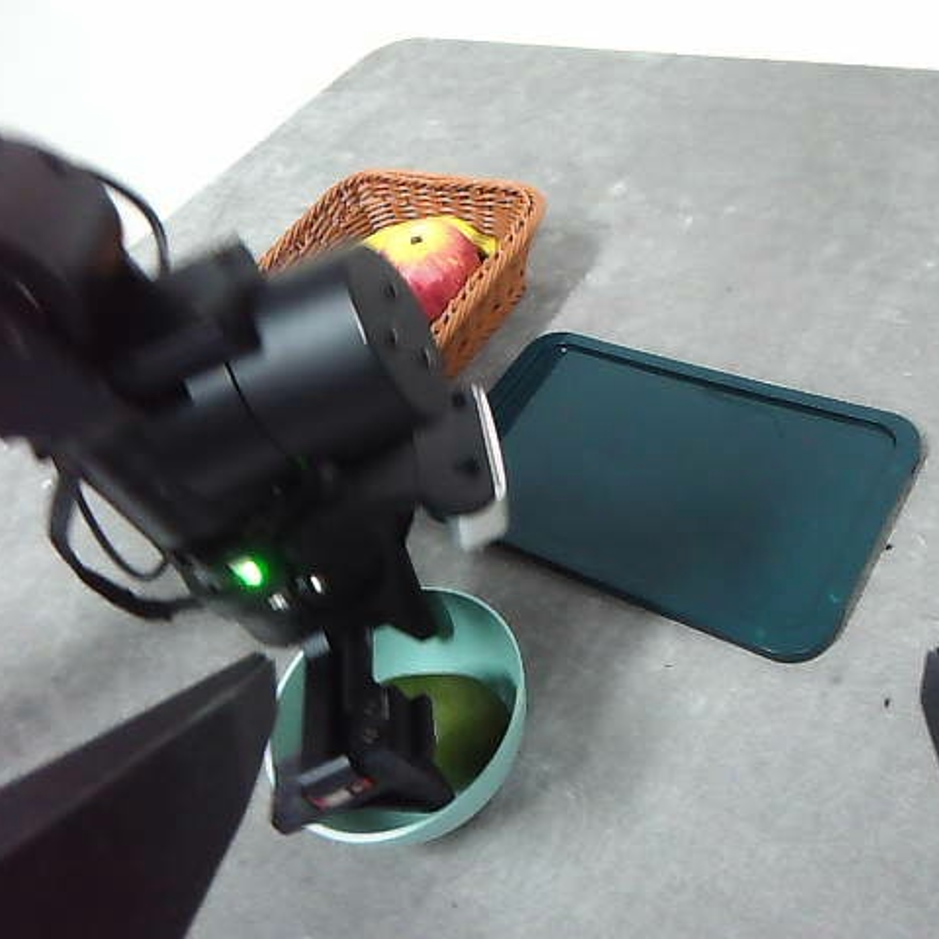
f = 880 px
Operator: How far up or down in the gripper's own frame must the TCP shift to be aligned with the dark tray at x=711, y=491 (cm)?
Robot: Down 12 cm.
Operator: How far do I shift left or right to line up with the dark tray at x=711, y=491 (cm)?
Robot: Right 6 cm.
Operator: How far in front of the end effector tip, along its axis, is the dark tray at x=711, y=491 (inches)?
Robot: 14 in.
